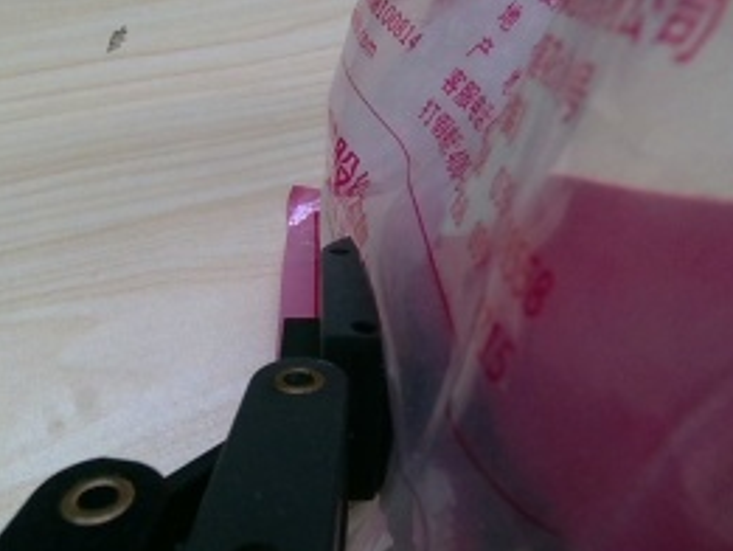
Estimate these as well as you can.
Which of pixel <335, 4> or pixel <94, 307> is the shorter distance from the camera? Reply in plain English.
That would be pixel <94, 307>.

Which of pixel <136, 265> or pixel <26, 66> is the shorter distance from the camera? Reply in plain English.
That would be pixel <136, 265>.

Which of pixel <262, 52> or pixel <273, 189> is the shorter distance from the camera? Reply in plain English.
That would be pixel <273, 189>.

